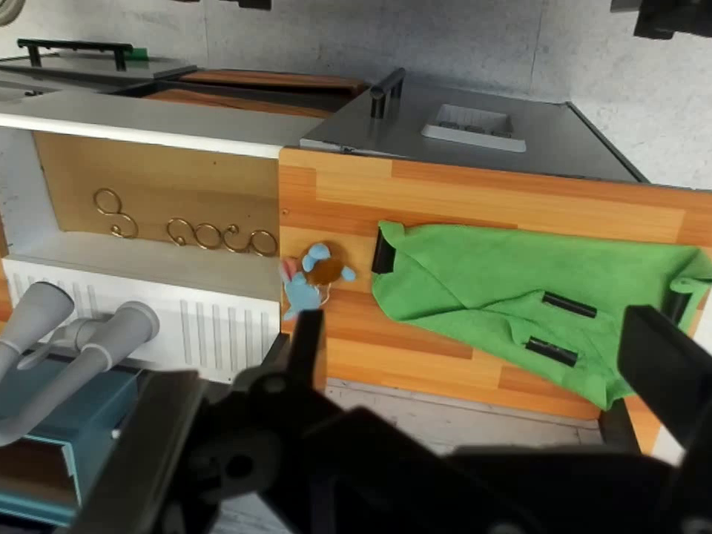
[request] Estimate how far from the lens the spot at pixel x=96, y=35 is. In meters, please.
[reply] Around 1.096 m
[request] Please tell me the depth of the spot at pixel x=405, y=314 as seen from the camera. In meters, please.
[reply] Around 0.534 m
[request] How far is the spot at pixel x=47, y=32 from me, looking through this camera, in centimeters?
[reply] Around 111.7 cm
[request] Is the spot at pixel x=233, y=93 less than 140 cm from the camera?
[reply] Yes
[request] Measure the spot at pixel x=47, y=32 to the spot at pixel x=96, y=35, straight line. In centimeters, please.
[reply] Around 10.8 cm
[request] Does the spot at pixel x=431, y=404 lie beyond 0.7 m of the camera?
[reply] No
